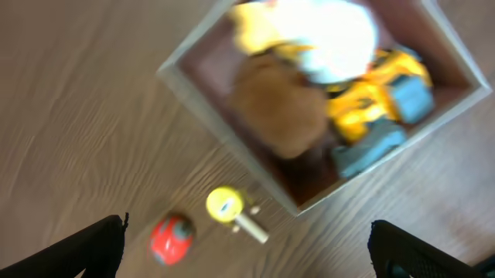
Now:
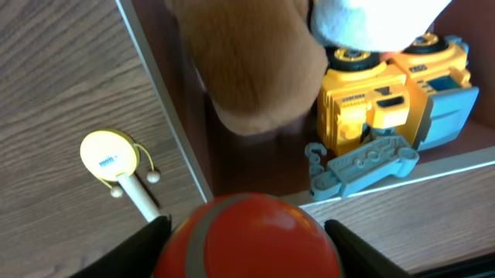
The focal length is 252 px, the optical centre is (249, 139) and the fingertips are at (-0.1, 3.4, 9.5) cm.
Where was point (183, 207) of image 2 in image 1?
[282, 226]
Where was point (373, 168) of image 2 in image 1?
[374, 145]
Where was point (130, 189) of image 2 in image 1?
[243, 222]
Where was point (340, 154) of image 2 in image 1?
[354, 145]
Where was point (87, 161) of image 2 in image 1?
[213, 211]
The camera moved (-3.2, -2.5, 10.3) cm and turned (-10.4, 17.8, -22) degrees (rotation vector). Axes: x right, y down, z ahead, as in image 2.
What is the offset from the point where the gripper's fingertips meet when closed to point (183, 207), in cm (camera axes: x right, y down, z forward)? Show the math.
Match in image 1: (282, 226)
Lens distortion: small
Corrected for the turn = (282, 226) rotated by (10.4, -17.8, 22) degrees = (179, 171)
Disparity in y = 171 - 207 = -36 px
Pixels from centre = 171 - 139 = 32 px
Depth = (focal length * move down - pixels from centre * move ahead) / disparity = (252 * (-2.5) - 32 * 10.3) / (-36) = (-630 - 329.6) / (-36) = -959.6 / (-36) = 26.7 cm
Right of the camera = (x - centre x) * depth / focal length = (183 - 249) * 26.7 / 252 = -7.0 cm
Down from the camera = (y - centre y) * depth / focal length = (207 - 139) * 26.7 / 252 = 7.2 cm
From the fingertips = (right, down, depth) - fingertips = (-7.0, 7.2, 26.7) - (-0.1, 3.4, 9.5) = (-6.9, 3.8, 17.2) cm
Would the fingertips close on that exact spot? no
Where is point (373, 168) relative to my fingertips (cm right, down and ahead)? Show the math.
Match in image 1: (374, 145)
Lens distortion: small
Corrected for the turn = (374, 145) rotated by (10.4, -17.8, 22) degrees = (287, 129)
Disparity in x = 287 - 373 = -86 px
Pixels from centre = 287 - 249 = 38 px
Depth = (focal length * move right - pixels from centre * move ahead) / disparity = (252 * (-3.2) - 38 * 10.3) / (-86) = (-806.4 - 391.4) / (-86) = -1197.8 / (-86) = 13.9 cm
Right of the camera = (x - centre x) * depth / focal length = (373 - 249) * 13.9 / 252 = 6.8 cm
Down from the camera = (y - centre y) * depth / focal length = (168 - 139) * 13.9 / 252 = 1.6 cm
From the fingertips = (right, down, depth) - fingertips = (6.8, 1.6, 13.9) - (-0.1, 3.4, 9.5) = (6.9, -1.8, 4.4) cm
Would the fingertips close on that exact spot? no
